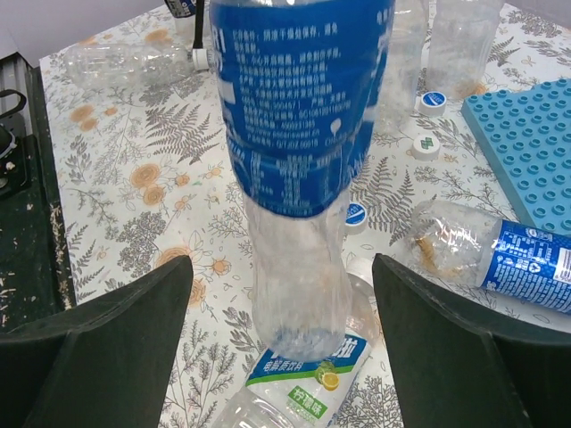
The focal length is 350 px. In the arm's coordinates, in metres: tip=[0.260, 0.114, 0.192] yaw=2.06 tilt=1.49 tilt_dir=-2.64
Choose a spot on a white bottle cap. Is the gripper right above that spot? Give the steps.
White bottle cap: at (355, 222)
Where the gripper would land: (282, 262)
Offset right in the image ≈ 0.044 m
Offset up in the image ≈ 0.125 m
Image right, in the arm's axes = (cos(yaw), sin(yaw)) = (cos(2.06), sin(2.06)) = (-0.470, 0.883)
Image up, in the arm's axes = (-sin(yaw), cos(yaw)) = (-0.883, -0.470)
Move = offset right * image right + offset up * image up = 0.044 * (-0.470, 0.883) + 0.125 * (-0.883, -0.470) = (-0.131, -0.020) m
Goal = tip + move = (0.260, 0.114) + (-0.131, -0.020) = (0.129, 0.094) m
Distance to move = sqrt((-0.131)^2 + (-0.020)^2) = 0.133 m
Lined up (within 0.02 m)? 0.133 >= 0.02, so no
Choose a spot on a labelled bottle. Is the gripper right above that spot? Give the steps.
Labelled bottle: at (465, 245)
Where the gripper would land: (282, 262)
Offset right in the image ≈ 0.123 m
Offset up in the image ≈ 0.071 m
Image right, in the arm's axes = (cos(yaw), sin(yaw)) = (cos(2.06), sin(2.06)) = (-0.470, 0.883)
Image up, in the arm's axes = (-sin(yaw), cos(yaw)) = (-0.883, -0.470)
Move = offset right * image right + offset up * image up = 0.123 * (-0.470, 0.883) + 0.071 * (-0.883, -0.470) = (-0.121, 0.075) m
Goal = tip + move = (0.260, 0.114) + (-0.121, 0.075) = (0.139, 0.189) m
Distance to move = sqrt((-0.121)^2 + 0.075^2) = 0.142 m
Lined up (within 0.02 m)? 0.142 >= 0.02, so no
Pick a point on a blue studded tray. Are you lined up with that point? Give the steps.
Blue studded tray: at (520, 128)
Where the gripper would land: (282, 262)
Offset right in the image ≈ 0.226 m
Offset up in the image ≈ 0.220 m
Image right, in the arm's axes = (cos(yaw), sin(yaw)) = (cos(2.06), sin(2.06)) = (-0.470, 0.883)
Image up, in the arm's axes = (-sin(yaw), cos(yaw)) = (-0.883, -0.470)
Move = offset right * image right + offset up * image up = 0.226 * (-0.470, 0.883) + 0.220 * (-0.883, -0.470) = (-0.300, 0.096) m
Goal = tip + move = (0.260, 0.114) + (-0.300, 0.096) = (-0.040, 0.210) m
Distance to move = sqrt((-0.300)^2 + 0.096^2) = 0.315 m
Lined up (within 0.02 m)? 0.315 >= 0.02, so no
